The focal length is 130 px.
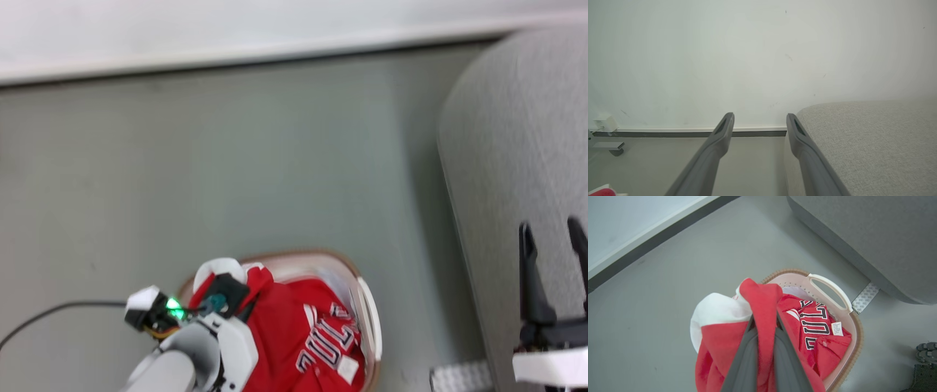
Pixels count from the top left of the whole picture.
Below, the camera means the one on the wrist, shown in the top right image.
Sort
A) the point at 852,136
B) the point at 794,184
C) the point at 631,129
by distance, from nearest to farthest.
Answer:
the point at 852,136, the point at 794,184, the point at 631,129

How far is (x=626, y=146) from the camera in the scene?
73.2 centimetres

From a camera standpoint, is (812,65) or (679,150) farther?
(679,150)

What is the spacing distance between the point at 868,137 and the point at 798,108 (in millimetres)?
437

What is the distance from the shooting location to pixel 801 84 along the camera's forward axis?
0.61 m

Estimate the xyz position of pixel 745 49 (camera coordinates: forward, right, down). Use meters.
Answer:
(0.543, -0.066, -0.242)

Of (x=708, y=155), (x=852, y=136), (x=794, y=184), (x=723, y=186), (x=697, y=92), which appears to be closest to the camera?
(x=708, y=155)

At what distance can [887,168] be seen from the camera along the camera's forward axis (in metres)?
0.19

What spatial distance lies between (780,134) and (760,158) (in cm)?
18.9

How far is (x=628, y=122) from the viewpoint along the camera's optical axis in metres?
0.75

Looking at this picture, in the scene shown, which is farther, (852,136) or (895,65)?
(895,65)

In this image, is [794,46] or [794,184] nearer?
[794,184]

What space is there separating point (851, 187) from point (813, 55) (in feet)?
1.63

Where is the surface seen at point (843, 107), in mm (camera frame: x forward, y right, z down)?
(348, 216, -3)

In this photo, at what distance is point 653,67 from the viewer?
58.8 cm

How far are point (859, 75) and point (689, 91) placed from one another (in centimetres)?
79.3

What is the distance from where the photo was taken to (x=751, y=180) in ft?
1.80

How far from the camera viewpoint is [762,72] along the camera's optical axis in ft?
1.93

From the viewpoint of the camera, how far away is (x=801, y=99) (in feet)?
2.14

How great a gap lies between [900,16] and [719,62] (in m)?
0.73

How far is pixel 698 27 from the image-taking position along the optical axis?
19.95 inches

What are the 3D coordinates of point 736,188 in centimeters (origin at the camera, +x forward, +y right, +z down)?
(52.4, -10.0, 31.8)

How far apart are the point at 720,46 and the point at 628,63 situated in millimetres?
445
